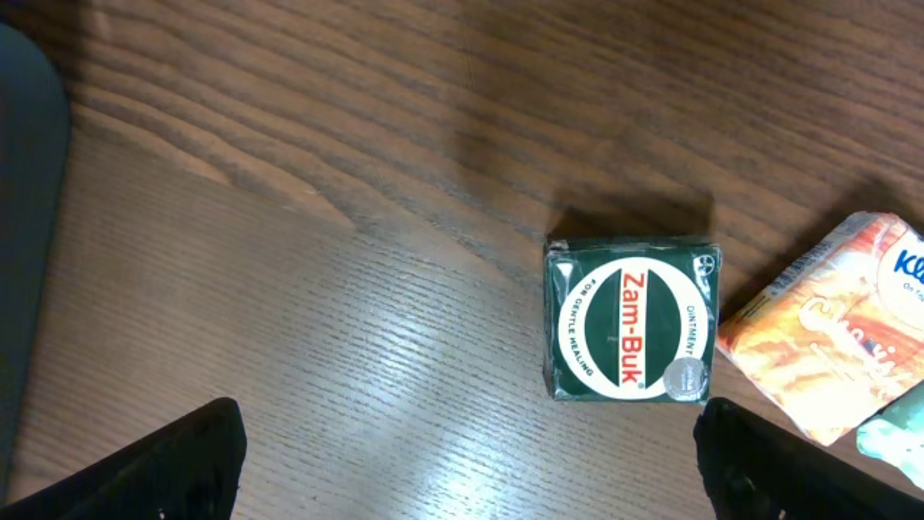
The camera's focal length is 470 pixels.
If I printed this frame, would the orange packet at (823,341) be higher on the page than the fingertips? Yes.
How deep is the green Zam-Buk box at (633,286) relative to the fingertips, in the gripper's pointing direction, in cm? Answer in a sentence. The remaining forward travel before the fingers are even with the green Zam-Buk box at (633,286) is 8.0 cm.
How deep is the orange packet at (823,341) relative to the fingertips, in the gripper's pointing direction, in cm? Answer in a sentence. The remaining forward travel before the fingers are even with the orange packet at (823,341) is 6.6 cm.
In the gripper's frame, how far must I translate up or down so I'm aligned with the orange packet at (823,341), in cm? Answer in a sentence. The TCP, moving up or down in the tool frame to center on the orange packet at (823,341), needs to go 2.7 cm down.
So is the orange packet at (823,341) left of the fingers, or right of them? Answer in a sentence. With the gripper as reference, the orange packet at (823,341) sits to the right.
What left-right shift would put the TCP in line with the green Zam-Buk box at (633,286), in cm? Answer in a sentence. The arm's lateral step to align the jaws with the green Zam-Buk box at (633,286) is 6.2 cm to the right.
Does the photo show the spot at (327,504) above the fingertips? No.
